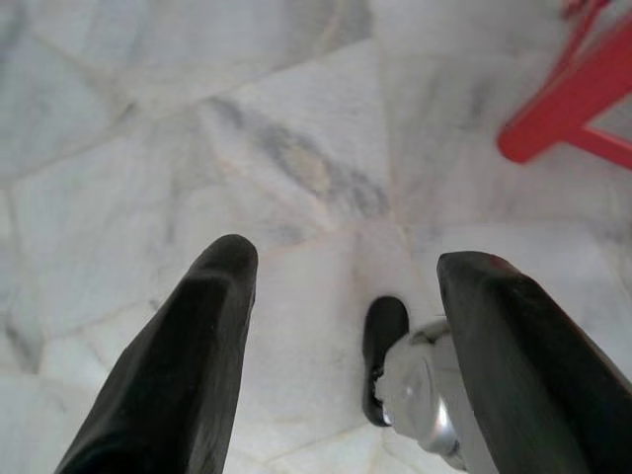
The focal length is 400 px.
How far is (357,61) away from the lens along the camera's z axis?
0.730m

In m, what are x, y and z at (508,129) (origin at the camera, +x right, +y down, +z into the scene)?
(0.314, -0.179, 0.662)

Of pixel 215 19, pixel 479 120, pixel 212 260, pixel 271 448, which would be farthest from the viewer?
pixel 215 19

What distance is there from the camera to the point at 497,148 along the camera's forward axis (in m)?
0.685

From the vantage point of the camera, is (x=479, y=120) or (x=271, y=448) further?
(x=479, y=120)

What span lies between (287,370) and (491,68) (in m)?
0.650

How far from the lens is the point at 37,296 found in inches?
27.42

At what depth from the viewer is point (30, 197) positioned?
757 millimetres

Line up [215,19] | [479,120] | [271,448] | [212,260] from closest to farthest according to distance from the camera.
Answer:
[212,260] < [271,448] < [479,120] < [215,19]

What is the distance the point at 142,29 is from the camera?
0.823m

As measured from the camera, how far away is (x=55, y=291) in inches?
27.37

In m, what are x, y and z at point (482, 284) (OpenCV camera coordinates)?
(0.032, 0.009, 0.078)

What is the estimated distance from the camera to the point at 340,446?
0.614 metres

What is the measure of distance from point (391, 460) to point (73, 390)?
0.529 meters

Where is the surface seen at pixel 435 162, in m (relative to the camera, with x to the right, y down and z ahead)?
(0.200, -0.128, 0.683)

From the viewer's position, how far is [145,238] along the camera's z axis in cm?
69.7

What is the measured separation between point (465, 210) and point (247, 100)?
0.432 metres

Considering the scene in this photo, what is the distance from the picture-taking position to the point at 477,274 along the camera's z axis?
0.082 m

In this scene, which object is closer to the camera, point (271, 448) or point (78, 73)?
point (271, 448)

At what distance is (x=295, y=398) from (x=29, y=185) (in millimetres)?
647

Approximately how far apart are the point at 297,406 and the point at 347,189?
1.184 ft

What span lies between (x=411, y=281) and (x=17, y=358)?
0.679m

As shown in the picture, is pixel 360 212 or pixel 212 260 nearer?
pixel 212 260
